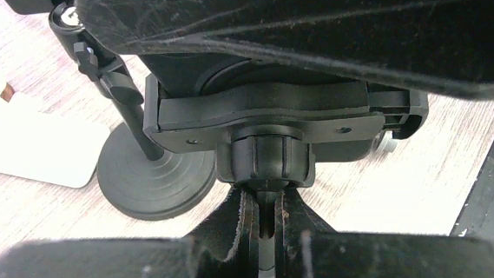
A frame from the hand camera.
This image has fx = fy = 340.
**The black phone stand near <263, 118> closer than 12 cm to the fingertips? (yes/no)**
yes

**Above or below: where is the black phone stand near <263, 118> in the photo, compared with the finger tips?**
above

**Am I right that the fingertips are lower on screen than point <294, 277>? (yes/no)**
no

